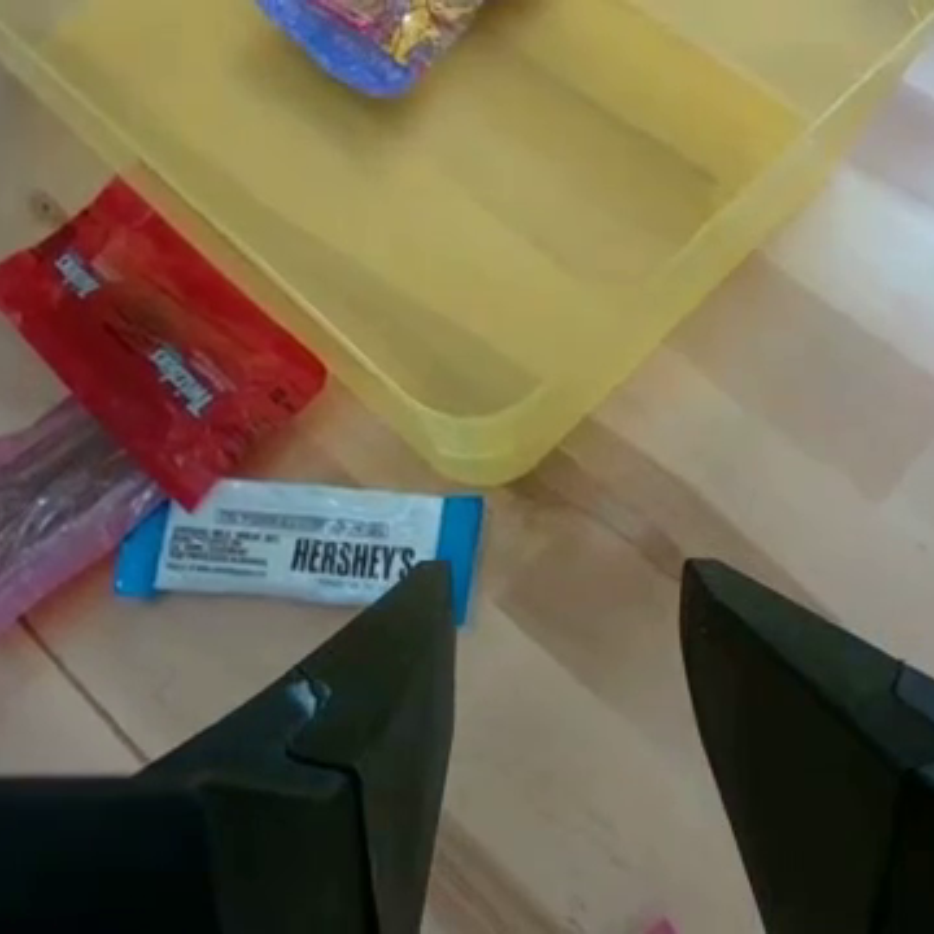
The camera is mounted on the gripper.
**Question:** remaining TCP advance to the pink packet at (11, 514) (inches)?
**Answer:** Approx. 4.1 in

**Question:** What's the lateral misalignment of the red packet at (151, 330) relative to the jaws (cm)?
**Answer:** 11.1 cm to the left

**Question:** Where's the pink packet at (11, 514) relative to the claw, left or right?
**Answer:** Left

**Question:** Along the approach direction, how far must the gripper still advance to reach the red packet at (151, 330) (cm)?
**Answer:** Approx. 13.7 cm

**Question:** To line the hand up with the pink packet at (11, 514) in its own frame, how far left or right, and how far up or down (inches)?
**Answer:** 5.6 in to the left, then 1.3 in down

